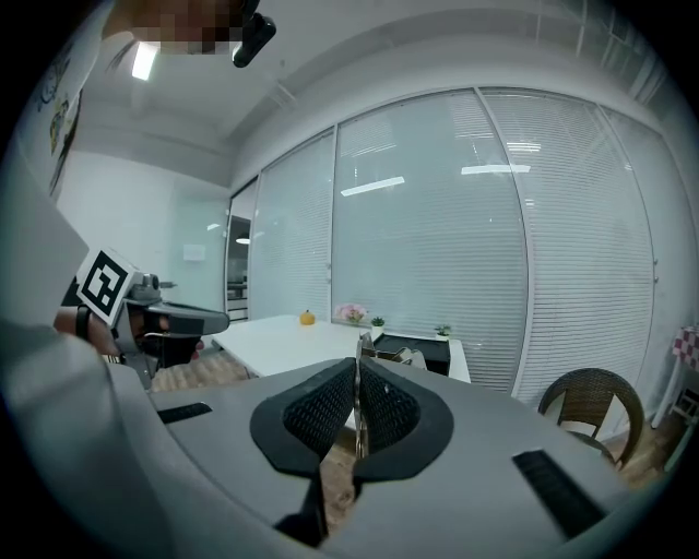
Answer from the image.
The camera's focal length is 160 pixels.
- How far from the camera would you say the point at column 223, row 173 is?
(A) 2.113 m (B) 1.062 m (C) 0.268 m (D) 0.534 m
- (A) 2.113 m
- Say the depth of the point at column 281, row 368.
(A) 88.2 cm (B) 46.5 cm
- (B) 46.5 cm
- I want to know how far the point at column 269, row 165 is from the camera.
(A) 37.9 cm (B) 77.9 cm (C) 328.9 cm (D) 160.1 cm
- (D) 160.1 cm
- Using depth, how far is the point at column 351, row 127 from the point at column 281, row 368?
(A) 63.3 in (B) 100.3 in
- (A) 63.3 in
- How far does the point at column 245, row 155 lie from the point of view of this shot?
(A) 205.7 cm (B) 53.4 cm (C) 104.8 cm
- (A) 205.7 cm
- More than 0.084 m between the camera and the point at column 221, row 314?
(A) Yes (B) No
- (A) Yes
